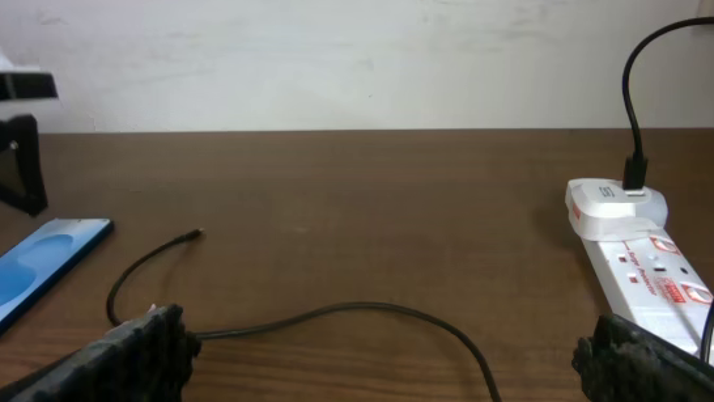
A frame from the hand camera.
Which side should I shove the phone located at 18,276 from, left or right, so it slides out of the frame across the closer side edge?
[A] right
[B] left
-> A
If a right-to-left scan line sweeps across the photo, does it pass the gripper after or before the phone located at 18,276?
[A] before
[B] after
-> A
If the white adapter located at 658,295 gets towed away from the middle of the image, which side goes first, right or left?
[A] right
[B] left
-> A
